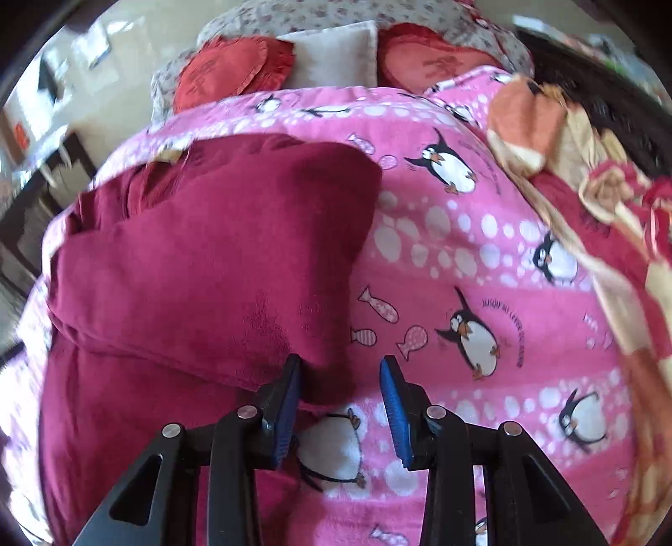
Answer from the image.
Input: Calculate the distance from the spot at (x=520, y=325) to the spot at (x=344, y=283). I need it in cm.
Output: roughly 13.1 cm
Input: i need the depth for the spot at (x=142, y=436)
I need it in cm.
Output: roughly 11.1 cm
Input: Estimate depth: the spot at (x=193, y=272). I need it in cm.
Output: roughly 13.5 cm
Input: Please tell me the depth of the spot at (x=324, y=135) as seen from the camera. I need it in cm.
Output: roughly 18.1 cm
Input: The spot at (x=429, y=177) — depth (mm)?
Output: roughly 165 mm
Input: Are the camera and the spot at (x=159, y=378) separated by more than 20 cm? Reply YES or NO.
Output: NO
